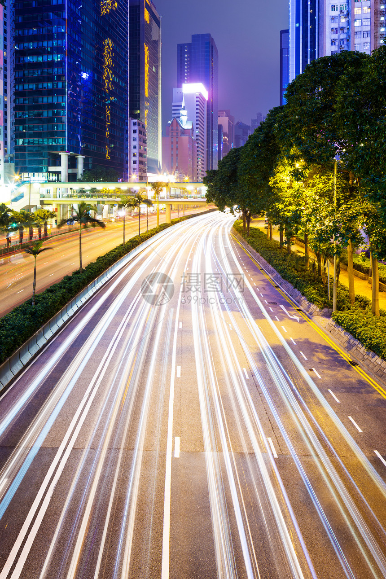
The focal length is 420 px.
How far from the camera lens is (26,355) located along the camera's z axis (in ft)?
65.0

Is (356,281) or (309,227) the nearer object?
(309,227)

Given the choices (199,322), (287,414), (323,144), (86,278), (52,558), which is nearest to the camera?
(52,558)

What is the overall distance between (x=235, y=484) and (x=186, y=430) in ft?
10.1

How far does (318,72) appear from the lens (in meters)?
23.8

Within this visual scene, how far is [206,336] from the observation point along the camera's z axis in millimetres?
23562

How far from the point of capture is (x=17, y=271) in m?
41.4

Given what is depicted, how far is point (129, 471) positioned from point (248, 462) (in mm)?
3444

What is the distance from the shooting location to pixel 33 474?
11.7m

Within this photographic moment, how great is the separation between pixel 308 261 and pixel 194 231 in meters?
43.1

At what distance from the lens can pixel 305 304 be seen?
96.7 ft

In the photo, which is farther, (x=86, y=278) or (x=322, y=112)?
(x=86, y=278)

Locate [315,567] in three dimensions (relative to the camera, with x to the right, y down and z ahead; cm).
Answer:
(255, 576, 882)

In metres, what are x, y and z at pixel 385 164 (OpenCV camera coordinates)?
(6.70, -4.34, 14.77)

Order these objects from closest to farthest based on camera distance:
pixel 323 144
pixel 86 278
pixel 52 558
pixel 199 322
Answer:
1. pixel 52 558
2. pixel 323 144
3. pixel 199 322
4. pixel 86 278

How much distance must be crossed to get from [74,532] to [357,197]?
67.8 feet

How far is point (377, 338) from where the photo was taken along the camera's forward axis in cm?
1900

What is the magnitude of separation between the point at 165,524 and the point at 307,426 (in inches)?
248

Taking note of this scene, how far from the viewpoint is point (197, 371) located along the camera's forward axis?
61.7 feet

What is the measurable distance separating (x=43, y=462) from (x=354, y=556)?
27.5 feet

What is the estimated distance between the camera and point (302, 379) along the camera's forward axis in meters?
18.0

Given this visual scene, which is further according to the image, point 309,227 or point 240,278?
point 240,278

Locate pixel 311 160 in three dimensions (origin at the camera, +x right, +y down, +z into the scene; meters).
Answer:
(6.08, -6.61, 21.75)
